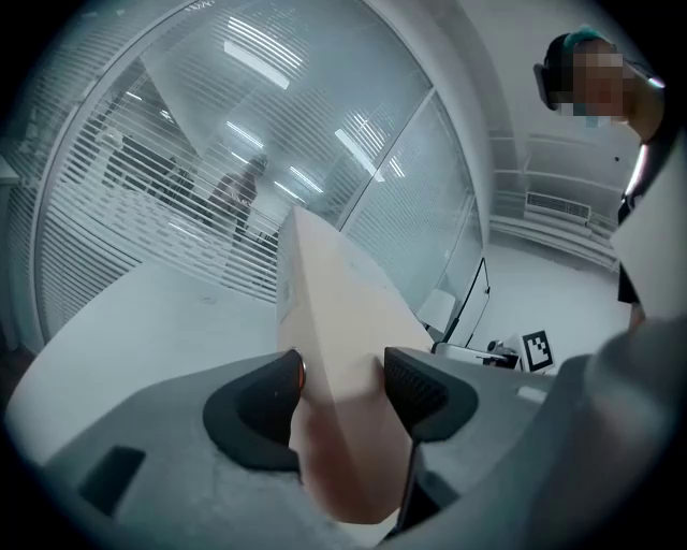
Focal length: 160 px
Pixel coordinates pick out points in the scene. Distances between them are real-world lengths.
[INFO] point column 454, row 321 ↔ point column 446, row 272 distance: 459 mm.
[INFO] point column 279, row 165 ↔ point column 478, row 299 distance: 1906 mm.
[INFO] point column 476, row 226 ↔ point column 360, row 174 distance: 1715 mm.
